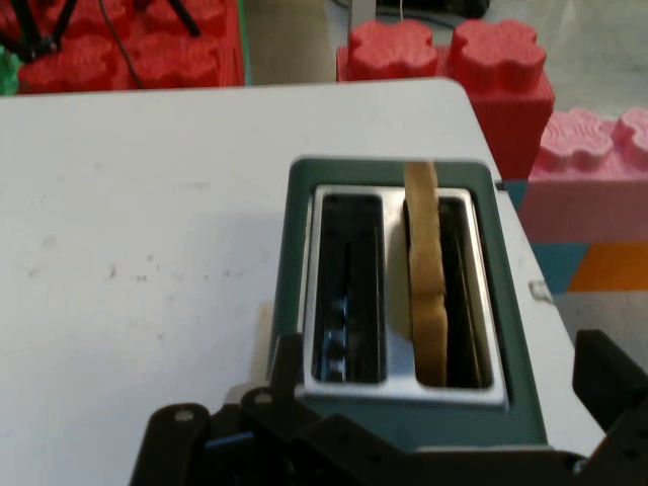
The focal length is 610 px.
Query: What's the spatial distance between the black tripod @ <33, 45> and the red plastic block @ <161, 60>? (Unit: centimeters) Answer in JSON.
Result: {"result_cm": 17.1}
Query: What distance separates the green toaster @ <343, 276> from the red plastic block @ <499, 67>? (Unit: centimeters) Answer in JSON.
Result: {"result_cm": 56.0}
